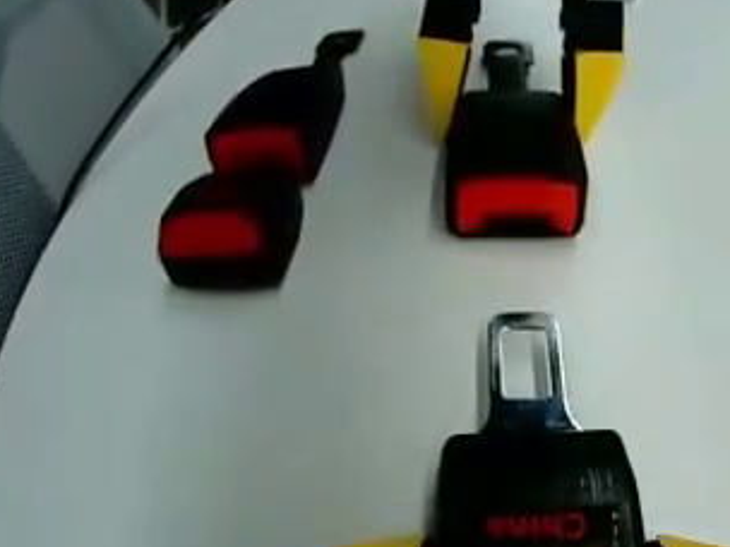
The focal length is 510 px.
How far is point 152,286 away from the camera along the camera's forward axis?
0.683 ft

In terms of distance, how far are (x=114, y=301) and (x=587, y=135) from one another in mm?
219

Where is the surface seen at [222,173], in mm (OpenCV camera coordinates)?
(-60, -40, 200)

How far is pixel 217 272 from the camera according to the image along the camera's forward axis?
18.6 centimetres

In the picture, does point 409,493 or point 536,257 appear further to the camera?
point 536,257

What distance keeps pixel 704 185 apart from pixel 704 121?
0.057 m

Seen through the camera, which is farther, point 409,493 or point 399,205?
point 399,205

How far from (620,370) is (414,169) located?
124 mm

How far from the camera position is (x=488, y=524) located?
100 mm

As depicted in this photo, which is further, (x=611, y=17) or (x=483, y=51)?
(x=483, y=51)

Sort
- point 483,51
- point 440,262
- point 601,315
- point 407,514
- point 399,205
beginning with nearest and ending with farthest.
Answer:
1. point 407,514
2. point 601,315
3. point 440,262
4. point 399,205
5. point 483,51

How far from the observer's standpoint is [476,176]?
16.9 centimetres

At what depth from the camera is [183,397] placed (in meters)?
0.171

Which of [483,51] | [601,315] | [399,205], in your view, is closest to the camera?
[601,315]

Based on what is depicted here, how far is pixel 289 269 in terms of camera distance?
7.76 inches

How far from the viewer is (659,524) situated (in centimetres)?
11.2

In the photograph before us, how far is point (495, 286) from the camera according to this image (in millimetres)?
173

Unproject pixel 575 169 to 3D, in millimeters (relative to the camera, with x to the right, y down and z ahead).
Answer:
(71, -37, 162)

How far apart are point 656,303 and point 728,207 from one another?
0.069 metres

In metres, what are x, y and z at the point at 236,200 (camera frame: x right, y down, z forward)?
(-0.048, -0.026, 0.182)

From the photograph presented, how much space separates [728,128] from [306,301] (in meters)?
0.225

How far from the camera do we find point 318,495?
0.141 m

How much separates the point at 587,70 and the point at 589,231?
0.227 feet
